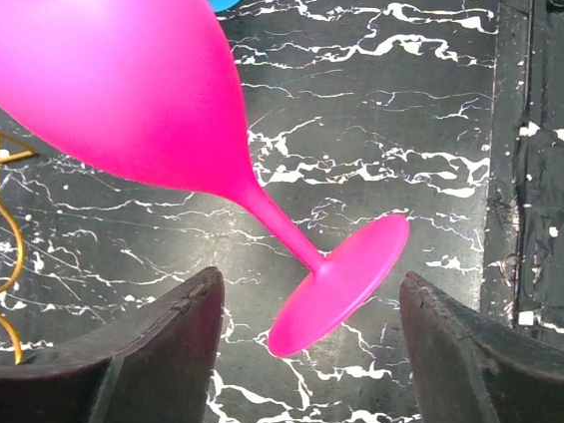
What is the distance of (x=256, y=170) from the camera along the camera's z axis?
1.367 ft

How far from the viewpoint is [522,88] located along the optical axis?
380 millimetres

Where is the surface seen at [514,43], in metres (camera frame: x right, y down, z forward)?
(0.222, -0.160, 0.397)

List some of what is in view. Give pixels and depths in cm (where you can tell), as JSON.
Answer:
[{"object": "pink wine glass", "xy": [100, 82]}, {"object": "wavy rack bar", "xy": [20, 248], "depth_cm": 43.6}]

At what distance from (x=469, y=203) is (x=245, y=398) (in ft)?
0.817

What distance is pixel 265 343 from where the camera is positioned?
36.1 centimetres

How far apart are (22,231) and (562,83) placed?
0.543 m

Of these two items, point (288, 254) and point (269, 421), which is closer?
point (269, 421)

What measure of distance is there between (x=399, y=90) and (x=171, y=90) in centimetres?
31.8

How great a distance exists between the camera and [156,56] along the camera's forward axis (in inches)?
5.17

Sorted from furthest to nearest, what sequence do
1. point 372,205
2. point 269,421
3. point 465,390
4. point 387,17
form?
point 387,17 → point 372,205 → point 269,421 → point 465,390

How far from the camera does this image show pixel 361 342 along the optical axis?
34.2cm

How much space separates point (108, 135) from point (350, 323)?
264 millimetres

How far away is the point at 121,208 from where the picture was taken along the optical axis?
44.0 centimetres

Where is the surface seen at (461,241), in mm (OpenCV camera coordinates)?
(150, 25, 348)

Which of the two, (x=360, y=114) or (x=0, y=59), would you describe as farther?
(x=360, y=114)

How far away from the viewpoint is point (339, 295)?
0.506ft

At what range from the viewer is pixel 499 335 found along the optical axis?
0.278 feet
